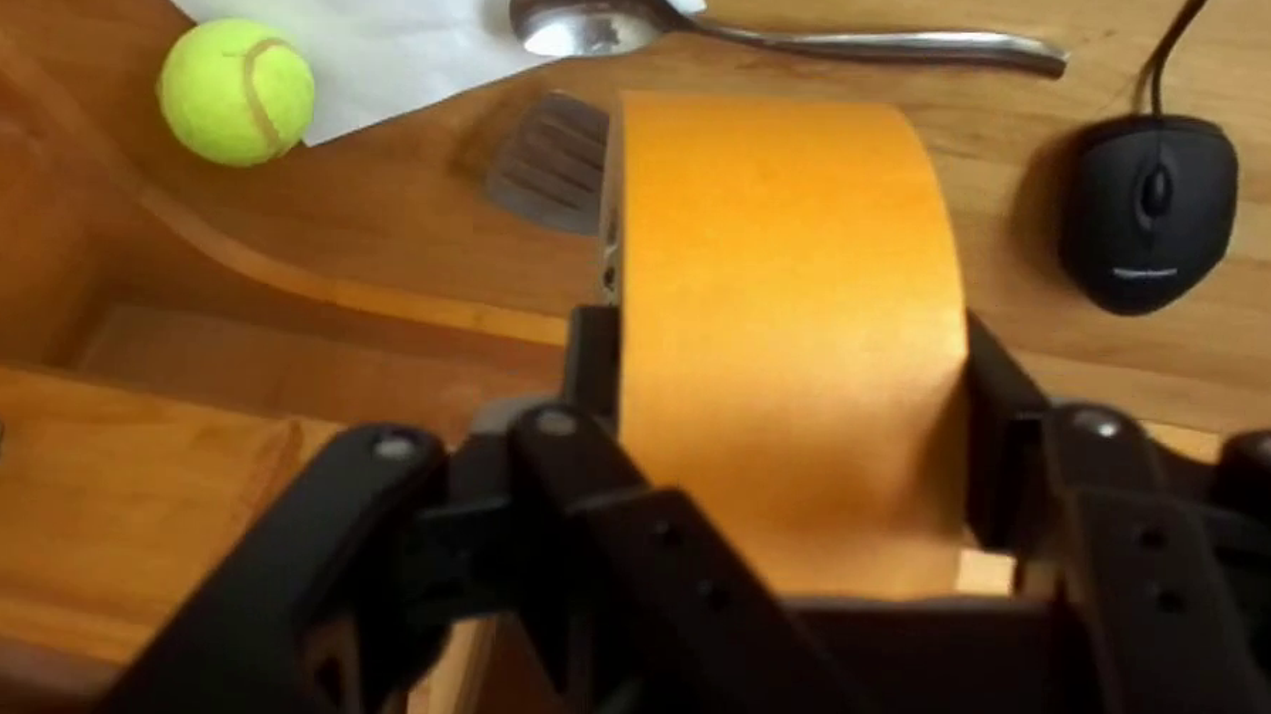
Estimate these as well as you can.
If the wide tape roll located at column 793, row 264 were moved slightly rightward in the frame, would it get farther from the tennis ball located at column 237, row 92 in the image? Yes.
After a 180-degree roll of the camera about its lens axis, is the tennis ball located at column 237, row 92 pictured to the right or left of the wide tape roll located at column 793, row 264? Right.
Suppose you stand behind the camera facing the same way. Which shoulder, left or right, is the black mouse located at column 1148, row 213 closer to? Right.
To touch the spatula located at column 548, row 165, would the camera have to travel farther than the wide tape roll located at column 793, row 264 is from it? Yes.
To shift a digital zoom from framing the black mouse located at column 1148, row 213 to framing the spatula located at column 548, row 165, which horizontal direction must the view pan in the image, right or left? Left.
